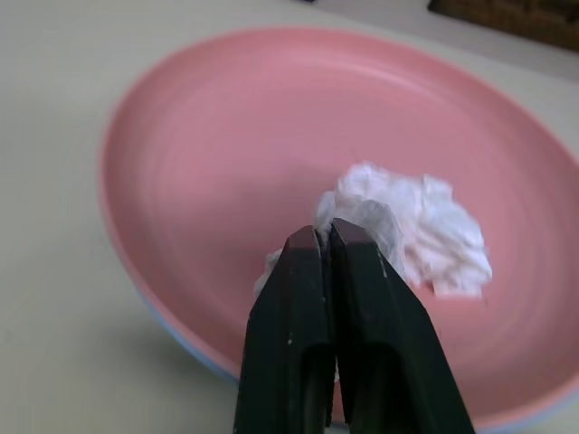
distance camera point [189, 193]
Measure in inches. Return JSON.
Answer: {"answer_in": 5.8}
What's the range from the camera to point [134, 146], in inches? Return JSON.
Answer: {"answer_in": 5.8}
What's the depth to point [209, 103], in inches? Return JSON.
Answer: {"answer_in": 7.2}
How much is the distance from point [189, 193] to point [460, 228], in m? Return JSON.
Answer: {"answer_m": 0.108}
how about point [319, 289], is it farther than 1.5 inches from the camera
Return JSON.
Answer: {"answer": true}
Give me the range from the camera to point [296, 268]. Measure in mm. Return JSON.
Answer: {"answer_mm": 70}
